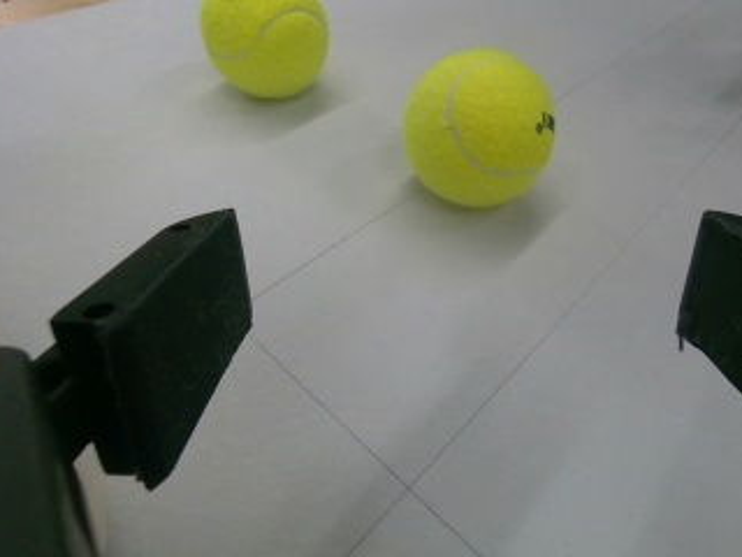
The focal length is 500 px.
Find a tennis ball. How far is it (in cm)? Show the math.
Location: (478, 121)
Edges: (479, 49), (479, 207)
Apparent size = 207 − 49 = 158 px
Real size ≈ 6.4 cm
Depth = focal length × real size ÷ apparent size = 500 × 6.4 ÷ 158 = 20.3 cm
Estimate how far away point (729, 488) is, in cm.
15.6
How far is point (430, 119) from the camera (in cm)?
19.9
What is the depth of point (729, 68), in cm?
36.7
